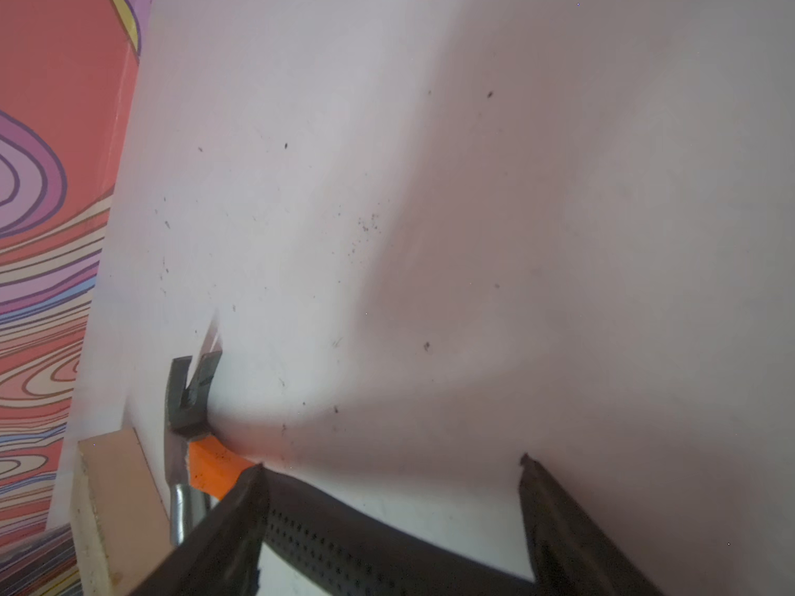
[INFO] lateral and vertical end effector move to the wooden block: Left by 21.2 cm; down by 17.2 cm
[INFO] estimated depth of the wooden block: 26.3 cm
